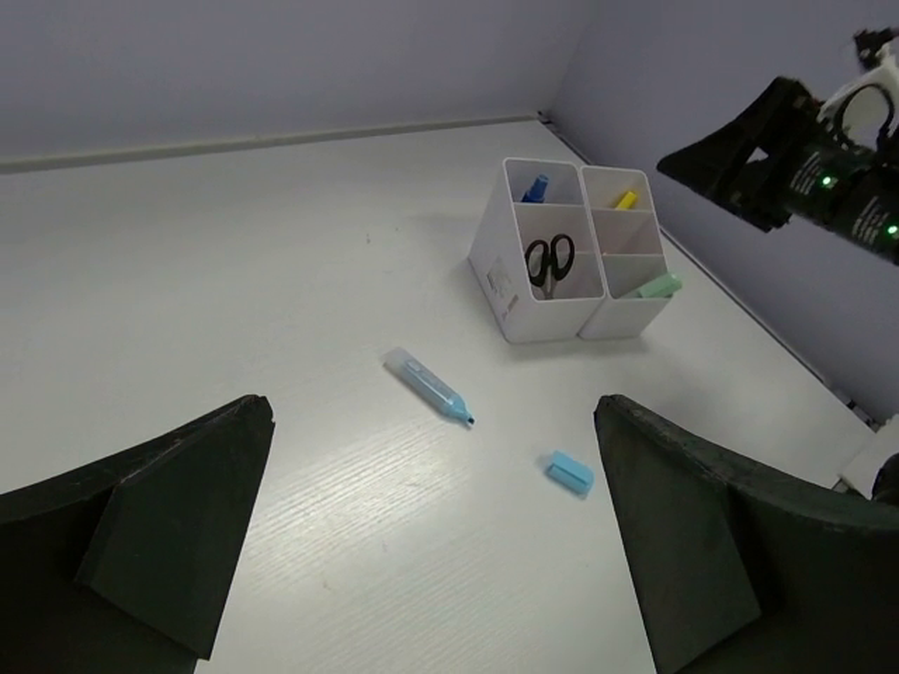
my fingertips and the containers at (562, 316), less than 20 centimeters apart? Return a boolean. False
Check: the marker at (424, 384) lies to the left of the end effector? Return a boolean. True
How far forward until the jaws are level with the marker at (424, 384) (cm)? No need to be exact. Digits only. 21
